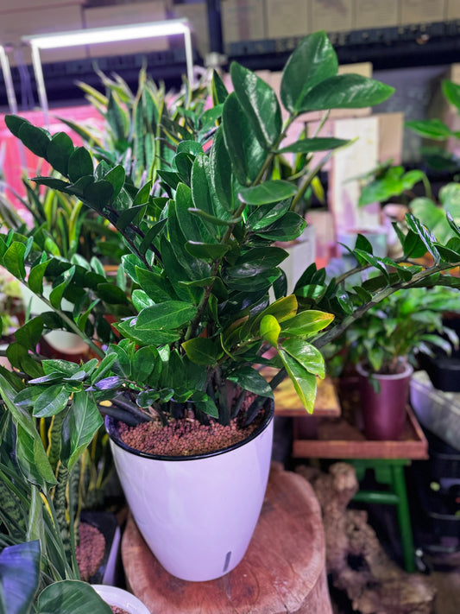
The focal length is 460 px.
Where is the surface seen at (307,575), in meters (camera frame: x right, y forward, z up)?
(0.10, 0.57, -0.33)

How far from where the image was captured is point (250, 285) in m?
0.39

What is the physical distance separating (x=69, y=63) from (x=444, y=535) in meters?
2.38

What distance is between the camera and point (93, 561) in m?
0.59

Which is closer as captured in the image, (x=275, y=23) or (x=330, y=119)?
(x=330, y=119)

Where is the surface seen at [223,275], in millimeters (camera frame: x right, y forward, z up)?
(-5, 389, 26)

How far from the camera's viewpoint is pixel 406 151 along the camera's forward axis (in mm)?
2699

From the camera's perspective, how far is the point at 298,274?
79cm

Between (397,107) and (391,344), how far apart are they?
205 centimetres

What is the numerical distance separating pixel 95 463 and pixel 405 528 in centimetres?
77

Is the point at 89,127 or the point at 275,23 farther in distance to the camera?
the point at 275,23

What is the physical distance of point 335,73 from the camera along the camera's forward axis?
248 millimetres

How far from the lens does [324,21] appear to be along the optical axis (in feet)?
6.72

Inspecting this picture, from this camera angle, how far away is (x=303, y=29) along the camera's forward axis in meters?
2.08

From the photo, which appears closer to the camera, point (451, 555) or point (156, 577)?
point (156, 577)

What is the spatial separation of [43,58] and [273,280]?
7.51ft

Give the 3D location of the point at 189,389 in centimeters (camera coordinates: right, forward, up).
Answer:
(-4, 44, -8)

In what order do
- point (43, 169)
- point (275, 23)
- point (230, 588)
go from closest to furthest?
point (230, 588)
point (43, 169)
point (275, 23)

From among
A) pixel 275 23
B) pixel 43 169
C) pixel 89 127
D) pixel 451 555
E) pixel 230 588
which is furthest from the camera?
pixel 275 23

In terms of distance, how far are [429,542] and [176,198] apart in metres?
1.30

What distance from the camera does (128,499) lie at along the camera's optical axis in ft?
1.72

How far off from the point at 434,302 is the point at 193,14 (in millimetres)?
2318

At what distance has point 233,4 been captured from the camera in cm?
217
